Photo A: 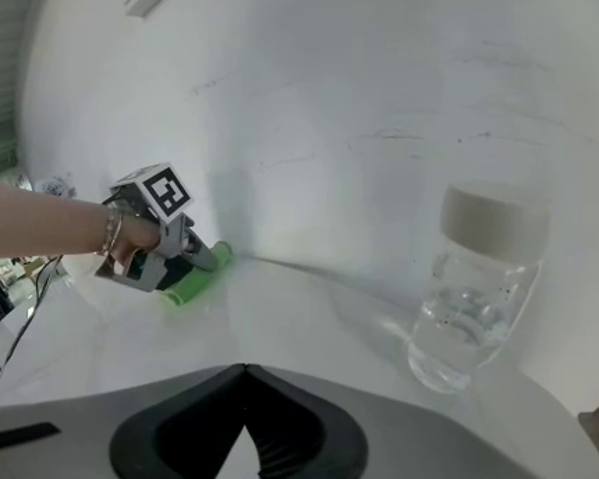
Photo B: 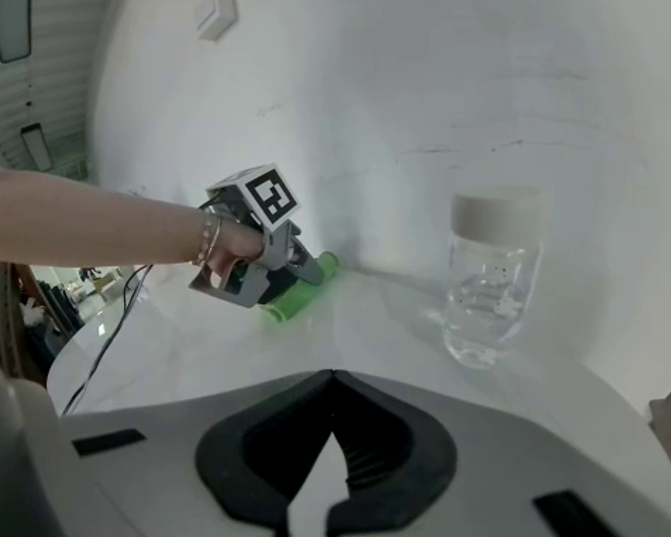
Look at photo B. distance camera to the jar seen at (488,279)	123 millimetres
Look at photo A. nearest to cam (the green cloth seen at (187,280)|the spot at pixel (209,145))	the green cloth seen at (187,280)
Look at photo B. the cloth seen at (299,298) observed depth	309 millimetres
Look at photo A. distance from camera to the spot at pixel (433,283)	285 millimetres
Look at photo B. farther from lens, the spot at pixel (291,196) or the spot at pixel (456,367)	the spot at pixel (291,196)
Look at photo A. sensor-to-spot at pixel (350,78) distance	228 millimetres
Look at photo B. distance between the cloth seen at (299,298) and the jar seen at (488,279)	244 millimetres
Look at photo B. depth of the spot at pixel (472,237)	122 millimetres
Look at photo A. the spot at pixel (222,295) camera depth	286 millimetres
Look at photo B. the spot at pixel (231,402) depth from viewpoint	176 millimetres
